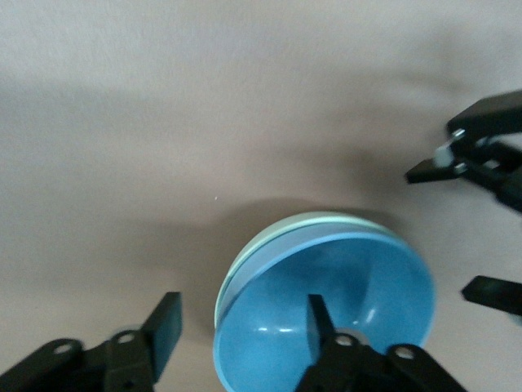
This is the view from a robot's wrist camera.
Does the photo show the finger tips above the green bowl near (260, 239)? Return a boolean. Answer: False.
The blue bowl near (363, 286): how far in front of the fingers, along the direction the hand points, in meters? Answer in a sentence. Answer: The forward distance from the fingertips along the tool axis to the blue bowl near (363, 286) is 0.068 m.
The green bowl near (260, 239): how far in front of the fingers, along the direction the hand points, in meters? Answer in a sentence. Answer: The forward distance from the fingertips along the tool axis to the green bowl near (260, 239) is 0.023 m.
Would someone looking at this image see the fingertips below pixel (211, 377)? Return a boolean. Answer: False.
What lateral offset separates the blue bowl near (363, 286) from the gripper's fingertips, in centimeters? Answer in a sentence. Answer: Measured sideways from the fingers, the position of the blue bowl near (363, 286) is 8.4 cm to the right.
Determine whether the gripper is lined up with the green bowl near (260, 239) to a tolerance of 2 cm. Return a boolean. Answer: false
